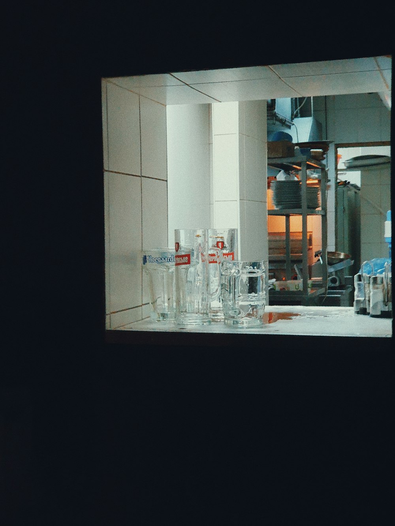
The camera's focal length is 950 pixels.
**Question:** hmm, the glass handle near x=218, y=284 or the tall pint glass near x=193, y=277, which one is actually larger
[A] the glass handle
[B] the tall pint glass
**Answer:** B

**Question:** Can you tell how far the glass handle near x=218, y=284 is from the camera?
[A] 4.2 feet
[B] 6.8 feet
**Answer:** B

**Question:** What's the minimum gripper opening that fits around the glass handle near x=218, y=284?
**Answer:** 0.1 feet

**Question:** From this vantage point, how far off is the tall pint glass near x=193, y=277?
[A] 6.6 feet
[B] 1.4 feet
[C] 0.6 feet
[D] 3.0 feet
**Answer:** A

